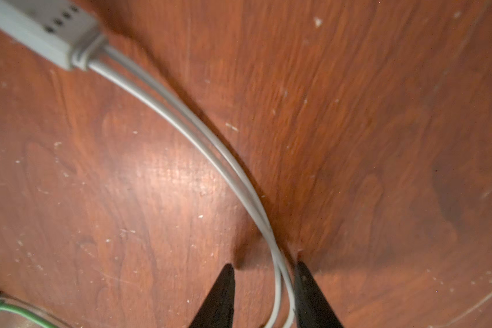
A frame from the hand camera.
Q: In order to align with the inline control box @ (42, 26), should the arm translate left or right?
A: left
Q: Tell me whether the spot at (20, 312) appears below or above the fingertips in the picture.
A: below
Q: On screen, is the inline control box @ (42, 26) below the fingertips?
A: no
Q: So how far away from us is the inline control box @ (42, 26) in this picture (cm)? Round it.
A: 5
